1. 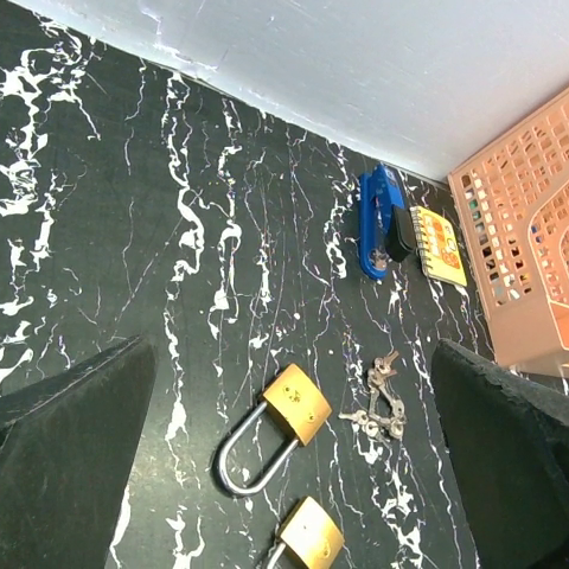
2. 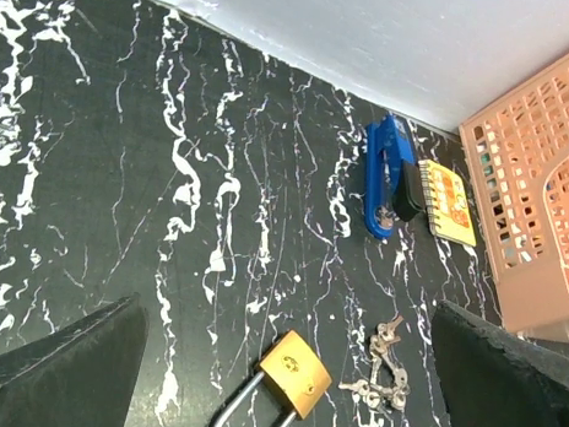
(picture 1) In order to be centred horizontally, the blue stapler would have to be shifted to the left.
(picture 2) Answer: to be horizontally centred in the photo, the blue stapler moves left.
